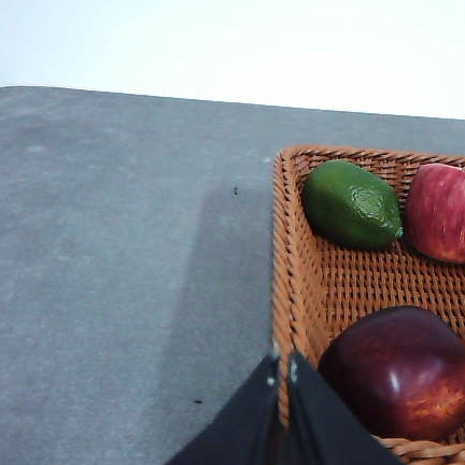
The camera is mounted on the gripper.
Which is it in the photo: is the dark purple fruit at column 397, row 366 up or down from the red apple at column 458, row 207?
down
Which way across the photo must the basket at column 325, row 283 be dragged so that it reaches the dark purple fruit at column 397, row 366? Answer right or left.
right
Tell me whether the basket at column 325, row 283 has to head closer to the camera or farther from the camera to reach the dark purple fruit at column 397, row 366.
closer
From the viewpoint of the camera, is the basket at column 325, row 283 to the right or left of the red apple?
left
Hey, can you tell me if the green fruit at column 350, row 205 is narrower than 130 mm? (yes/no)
Yes
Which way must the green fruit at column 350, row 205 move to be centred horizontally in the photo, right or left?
left
